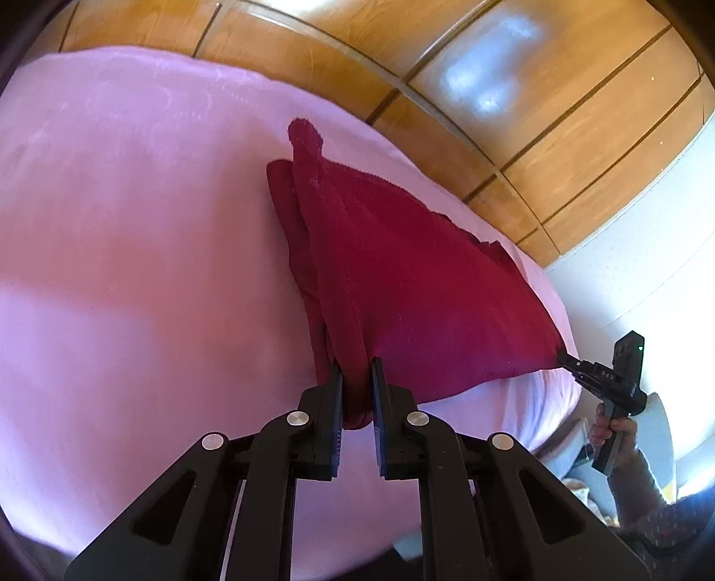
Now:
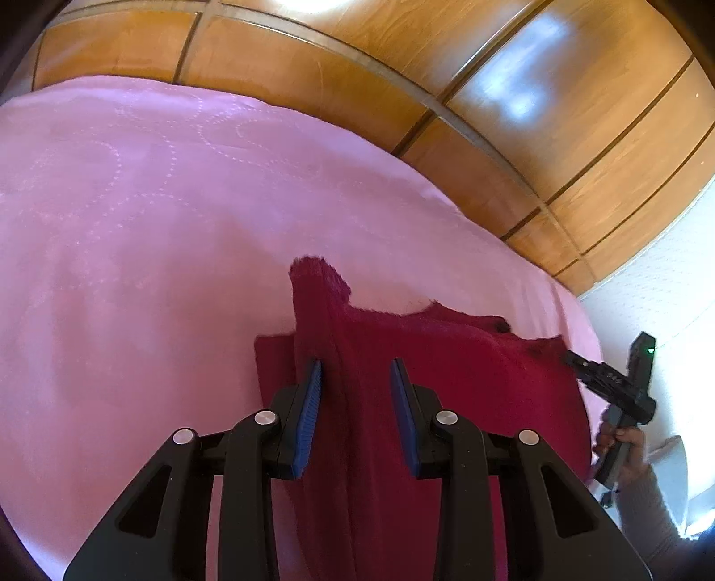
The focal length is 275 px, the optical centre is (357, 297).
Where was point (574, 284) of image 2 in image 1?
[537, 254]
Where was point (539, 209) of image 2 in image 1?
[494, 176]
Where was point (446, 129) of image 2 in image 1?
[409, 104]
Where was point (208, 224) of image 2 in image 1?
[238, 134]
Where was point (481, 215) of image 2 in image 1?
[441, 179]
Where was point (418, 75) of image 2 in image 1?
[387, 61]
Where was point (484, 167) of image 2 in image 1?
[442, 136]
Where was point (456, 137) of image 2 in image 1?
[418, 110]
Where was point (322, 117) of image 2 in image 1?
[310, 92]
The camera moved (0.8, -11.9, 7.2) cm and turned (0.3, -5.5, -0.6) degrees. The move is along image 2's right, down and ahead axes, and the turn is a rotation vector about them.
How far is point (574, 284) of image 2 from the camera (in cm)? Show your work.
Match in image 1: (537, 254)
Lens distortion: too large to triangulate
Depth: about 84.1 cm
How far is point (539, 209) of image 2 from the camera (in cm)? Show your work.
Match in image 1: (494, 176)
Lens distortion: too large to triangulate
Depth: about 53.8 cm
